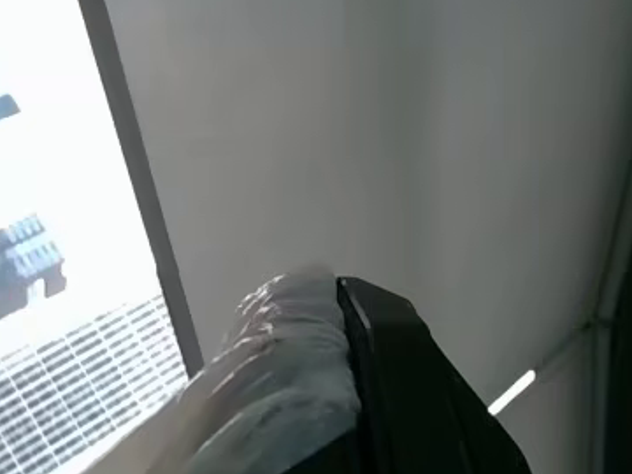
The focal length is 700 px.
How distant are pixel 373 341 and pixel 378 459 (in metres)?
0.01

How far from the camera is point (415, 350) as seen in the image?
77 mm

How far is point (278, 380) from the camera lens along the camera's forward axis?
7.6 cm

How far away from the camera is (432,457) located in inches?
2.57

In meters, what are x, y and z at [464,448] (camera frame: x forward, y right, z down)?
(0.067, 0.014, 0.020)

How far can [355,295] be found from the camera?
0.09 meters

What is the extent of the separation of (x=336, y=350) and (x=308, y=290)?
0.02 m

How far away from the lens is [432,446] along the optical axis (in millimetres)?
66

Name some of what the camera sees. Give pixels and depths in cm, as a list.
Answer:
- plastic bag (262, 392): 7.5 cm

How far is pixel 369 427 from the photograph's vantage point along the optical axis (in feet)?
0.23

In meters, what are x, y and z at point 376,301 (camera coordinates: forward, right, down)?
(0.089, 0.007, 0.008)

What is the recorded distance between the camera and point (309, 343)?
0.08m

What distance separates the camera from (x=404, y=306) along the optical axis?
8.7 cm
